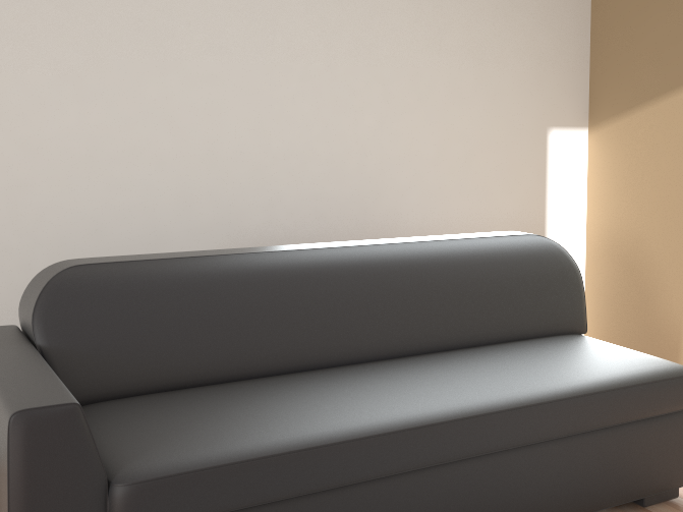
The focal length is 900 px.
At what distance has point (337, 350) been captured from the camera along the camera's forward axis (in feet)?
9.91

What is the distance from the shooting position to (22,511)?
81.3 inches

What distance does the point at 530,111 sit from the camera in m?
4.61

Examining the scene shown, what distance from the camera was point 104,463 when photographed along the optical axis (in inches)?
88.5

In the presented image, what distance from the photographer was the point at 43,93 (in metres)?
3.49

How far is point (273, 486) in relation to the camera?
231cm

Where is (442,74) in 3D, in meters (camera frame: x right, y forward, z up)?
(0.50, 4.33, 0.89)

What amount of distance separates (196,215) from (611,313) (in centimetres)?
231

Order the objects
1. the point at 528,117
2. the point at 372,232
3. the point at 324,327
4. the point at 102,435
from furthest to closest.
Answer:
the point at 528,117 > the point at 372,232 > the point at 324,327 > the point at 102,435

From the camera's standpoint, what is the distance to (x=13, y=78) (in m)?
3.44

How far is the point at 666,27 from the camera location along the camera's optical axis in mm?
4277

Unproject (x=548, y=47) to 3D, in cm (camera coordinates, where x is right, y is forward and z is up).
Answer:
(109, 462, 110)

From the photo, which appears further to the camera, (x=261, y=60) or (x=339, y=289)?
(x=261, y=60)

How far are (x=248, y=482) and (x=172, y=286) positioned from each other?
31.7 inches

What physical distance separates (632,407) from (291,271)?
120 centimetres

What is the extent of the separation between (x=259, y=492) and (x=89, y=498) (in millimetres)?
405

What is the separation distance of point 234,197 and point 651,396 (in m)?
1.92

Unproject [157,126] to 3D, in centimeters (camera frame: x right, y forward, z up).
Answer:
(-76, 372, 54)

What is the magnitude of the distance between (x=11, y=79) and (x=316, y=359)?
1610mm

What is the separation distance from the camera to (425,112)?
4.32 m

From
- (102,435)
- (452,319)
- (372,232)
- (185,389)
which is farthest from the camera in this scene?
(372,232)

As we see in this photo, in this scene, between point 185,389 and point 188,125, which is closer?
point 185,389

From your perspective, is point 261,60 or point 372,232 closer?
point 261,60
